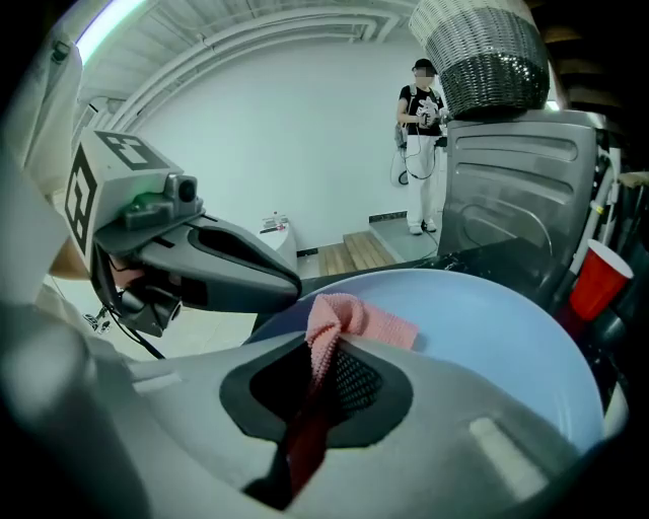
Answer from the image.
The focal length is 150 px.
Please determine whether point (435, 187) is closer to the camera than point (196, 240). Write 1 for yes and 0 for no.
0
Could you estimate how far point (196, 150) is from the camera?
50.9 inches
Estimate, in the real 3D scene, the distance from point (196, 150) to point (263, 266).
87.8 inches
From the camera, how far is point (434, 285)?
4.6 inches
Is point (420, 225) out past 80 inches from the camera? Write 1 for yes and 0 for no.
0
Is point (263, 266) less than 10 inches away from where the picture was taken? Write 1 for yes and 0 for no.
1
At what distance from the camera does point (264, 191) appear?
63.5 inches
